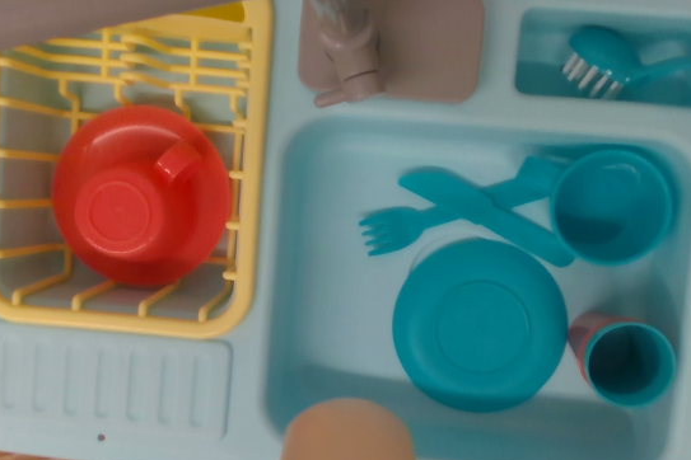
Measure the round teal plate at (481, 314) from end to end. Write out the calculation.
Physical size ≈ 9.7 cm
Edges: (393, 325), (566, 325)
Apparent size = 566 - 393 = 173 px
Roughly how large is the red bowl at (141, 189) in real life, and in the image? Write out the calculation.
Physical size ≈ 9.7 cm
Edges: (61, 155), (221, 235)
Apparent size = √((221 - 61)² + (235 - 155)²) = 179 px
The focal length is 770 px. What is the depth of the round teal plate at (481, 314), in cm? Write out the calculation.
Distance = focal length × physical size / apparent size = 770 × 9.7 / 173 = 43.2 cm
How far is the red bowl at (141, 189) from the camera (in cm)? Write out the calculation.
Distance = focal length × physical size / apparent size = 770 × 9.7 / 179 = 41.7 cm
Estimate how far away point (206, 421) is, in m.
0.397
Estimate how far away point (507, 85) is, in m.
0.373
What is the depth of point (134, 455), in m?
0.407
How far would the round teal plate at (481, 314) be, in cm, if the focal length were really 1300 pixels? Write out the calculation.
Distance = focal length × physical size / apparent size = 1300 × 9.7 / 173 = 72.9 cm
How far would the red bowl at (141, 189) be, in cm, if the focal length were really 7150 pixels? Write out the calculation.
Distance = focal length × physical size / apparent size = 7150 × 9.7 / 179 = 387.5 cm
